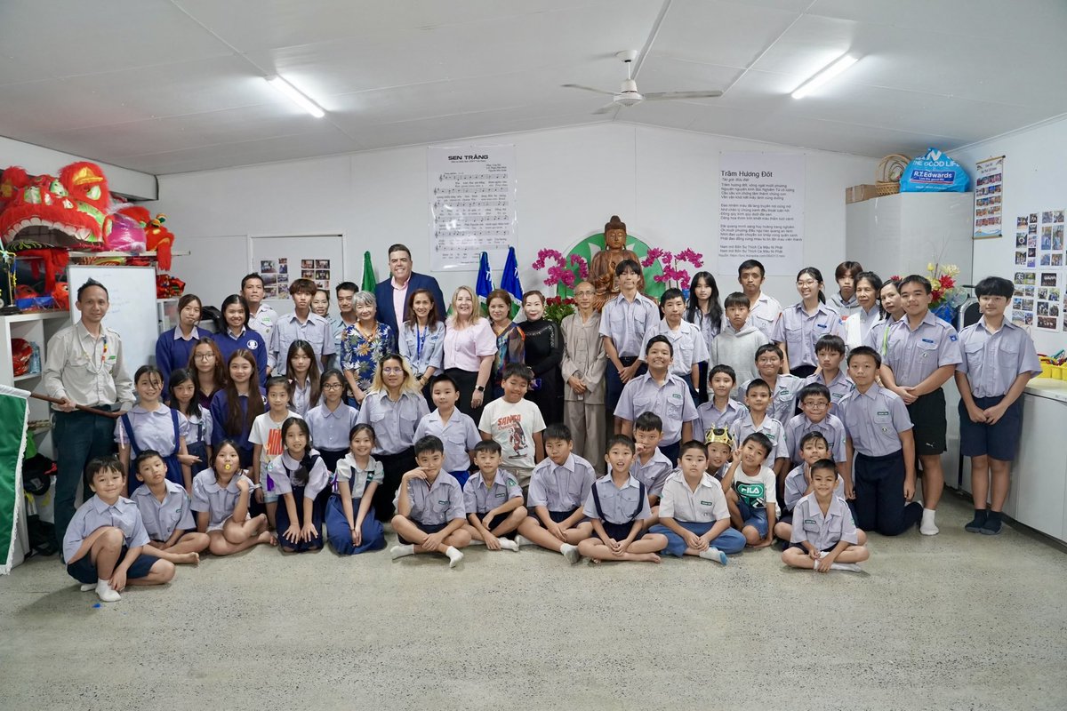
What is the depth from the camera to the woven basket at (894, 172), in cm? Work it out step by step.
Opposite edges: (897, 153), (882, 196)
Actual span across the view ≈ 36.4 cm
Apparent span = √((897 − 882)² + (196 − 153)²) = 46 px
Focal length ≈ 770 px
Distance = focal length × actual span ÷ apparent span = 770 × 36.4 ÷ 46 = 609.3 cm
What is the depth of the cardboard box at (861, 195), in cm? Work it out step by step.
Opposite edges: (844, 198), (876, 190)
Actual span across the view ≈ 28.1 cm
Apparent span = √((876 − 844)² + (198 − 190)²) = 33 px
Distance = focal length × actual span ÷ apparent span = 770 × 28.1 ÷ 33 = 655.7 cm
